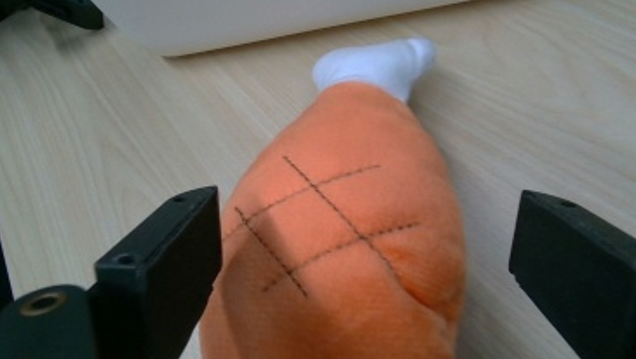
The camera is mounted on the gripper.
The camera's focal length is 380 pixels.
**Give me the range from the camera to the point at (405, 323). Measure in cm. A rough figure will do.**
9

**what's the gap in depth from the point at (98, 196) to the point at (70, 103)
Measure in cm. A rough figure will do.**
5

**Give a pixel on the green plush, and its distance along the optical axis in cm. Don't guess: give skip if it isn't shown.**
skip

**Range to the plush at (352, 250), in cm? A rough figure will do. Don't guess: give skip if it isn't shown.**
10

